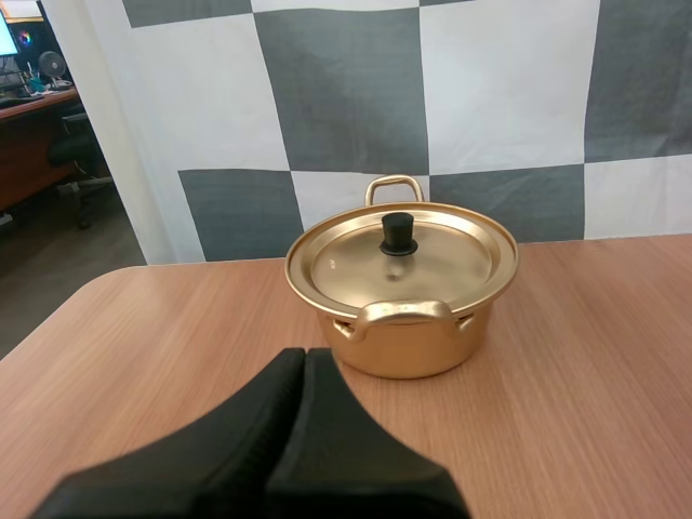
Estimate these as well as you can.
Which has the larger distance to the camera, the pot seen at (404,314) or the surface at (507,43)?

The surface at (507,43) is further.

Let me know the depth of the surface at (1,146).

Roughly 2781 mm.

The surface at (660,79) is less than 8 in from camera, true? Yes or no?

no

